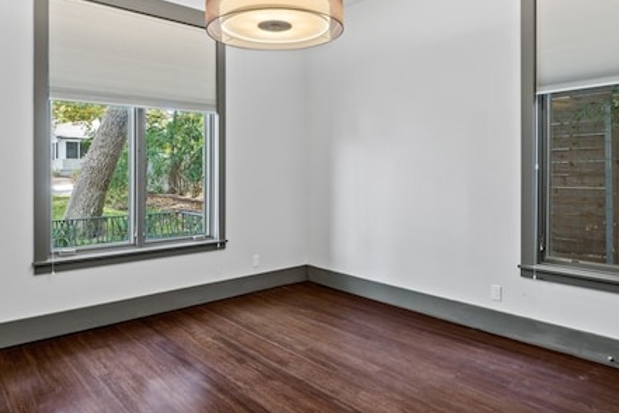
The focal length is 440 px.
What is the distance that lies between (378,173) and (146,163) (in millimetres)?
2244

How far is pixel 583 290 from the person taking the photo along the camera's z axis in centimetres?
319

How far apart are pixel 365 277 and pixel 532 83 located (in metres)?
2.38

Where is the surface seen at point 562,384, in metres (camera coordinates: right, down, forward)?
(1.54, 1.08, 2.82)

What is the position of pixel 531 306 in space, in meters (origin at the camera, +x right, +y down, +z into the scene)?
(1.67, 0.75, 3.45)

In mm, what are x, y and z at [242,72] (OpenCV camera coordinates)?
(-712, -1413, 4552)

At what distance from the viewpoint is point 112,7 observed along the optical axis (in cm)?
362

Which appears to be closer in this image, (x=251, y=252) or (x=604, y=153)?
(x=604, y=153)

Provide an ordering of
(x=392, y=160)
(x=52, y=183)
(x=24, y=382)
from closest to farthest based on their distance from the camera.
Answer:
(x=24, y=382) → (x=52, y=183) → (x=392, y=160)

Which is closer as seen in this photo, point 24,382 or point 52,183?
point 24,382

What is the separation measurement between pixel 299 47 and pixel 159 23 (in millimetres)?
2023

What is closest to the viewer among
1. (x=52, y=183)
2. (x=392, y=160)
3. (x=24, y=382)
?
(x=24, y=382)

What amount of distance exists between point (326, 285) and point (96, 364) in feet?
8.60

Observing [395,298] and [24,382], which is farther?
[395,298]

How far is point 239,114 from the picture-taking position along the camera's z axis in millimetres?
4558

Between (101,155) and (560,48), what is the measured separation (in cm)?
377

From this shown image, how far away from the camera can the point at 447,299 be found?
3956mm

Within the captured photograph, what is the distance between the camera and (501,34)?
349 cm

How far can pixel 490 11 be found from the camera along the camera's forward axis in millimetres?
3545

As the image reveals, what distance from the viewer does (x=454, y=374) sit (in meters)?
2.94

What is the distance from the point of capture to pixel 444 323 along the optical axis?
390 cm

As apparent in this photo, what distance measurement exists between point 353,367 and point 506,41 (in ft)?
8.92

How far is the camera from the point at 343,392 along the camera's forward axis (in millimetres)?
2683
